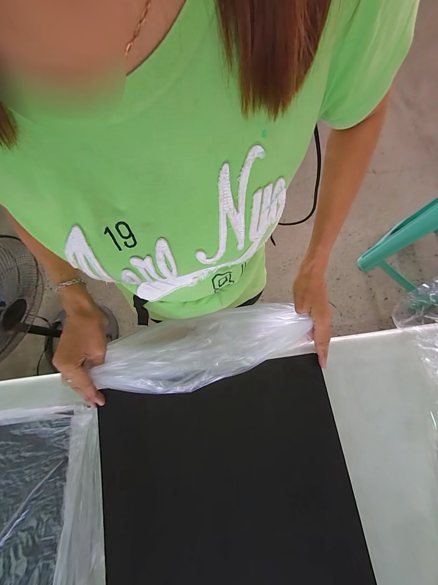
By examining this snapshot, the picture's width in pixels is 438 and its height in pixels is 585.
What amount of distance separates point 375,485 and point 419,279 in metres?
1.434

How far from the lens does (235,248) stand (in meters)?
0.241

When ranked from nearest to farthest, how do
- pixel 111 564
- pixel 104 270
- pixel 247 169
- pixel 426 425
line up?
pixel 247 169 → pixel 104 270 → pixel 111 564 → pixel 426 425

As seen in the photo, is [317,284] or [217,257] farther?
[317,284]

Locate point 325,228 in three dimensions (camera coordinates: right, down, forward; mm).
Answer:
(159, -96, 359)

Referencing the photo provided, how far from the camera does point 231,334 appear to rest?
1.418 ft

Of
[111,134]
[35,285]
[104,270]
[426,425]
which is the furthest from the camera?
[35,285]

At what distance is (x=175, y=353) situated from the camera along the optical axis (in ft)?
1.320

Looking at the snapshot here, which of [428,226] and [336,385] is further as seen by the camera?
[428,226]

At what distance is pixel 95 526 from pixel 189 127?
0.555m

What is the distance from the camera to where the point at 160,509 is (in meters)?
0.413

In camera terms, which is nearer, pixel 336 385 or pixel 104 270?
pixel 104 270

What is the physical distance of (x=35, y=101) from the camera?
0.123 meters

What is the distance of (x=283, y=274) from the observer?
4.708 ft

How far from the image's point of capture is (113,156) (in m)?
0.156

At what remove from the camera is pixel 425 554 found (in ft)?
1.147

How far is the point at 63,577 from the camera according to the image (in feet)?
1.065

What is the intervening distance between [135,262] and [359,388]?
0.433m

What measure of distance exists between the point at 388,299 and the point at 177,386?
57.28 inches

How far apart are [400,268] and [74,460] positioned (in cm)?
174.5

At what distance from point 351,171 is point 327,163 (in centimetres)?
3.8

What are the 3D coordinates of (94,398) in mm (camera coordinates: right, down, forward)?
(-183, 157, 354)

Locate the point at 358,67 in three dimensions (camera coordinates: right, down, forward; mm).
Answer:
(101, -163, 174)
